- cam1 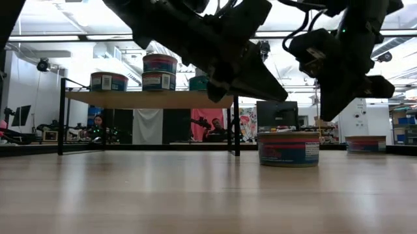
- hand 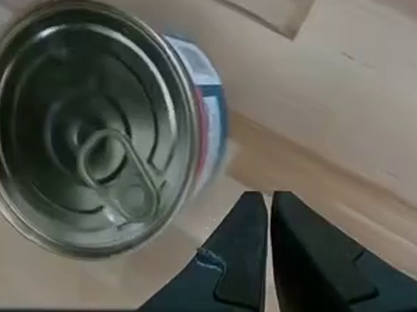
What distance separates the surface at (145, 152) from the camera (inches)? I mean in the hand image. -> 5.4 inches.
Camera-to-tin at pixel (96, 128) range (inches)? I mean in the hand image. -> 5.5 inches.
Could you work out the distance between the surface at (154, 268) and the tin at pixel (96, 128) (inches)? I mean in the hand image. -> 3.3 inches.
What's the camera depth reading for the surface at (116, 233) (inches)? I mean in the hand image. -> 5.7 inches.
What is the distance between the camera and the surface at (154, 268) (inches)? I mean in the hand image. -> 7.8 inches.
